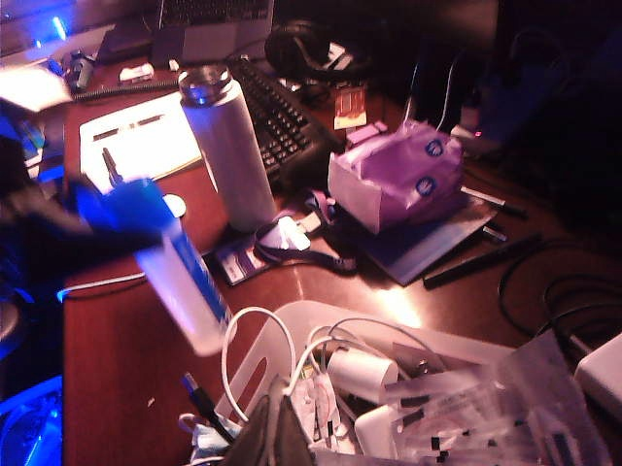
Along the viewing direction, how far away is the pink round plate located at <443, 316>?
I don't see a pink round plate.
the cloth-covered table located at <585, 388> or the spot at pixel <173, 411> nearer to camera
No cloth-covered table in view, so I can't say.
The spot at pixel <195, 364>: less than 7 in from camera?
No.
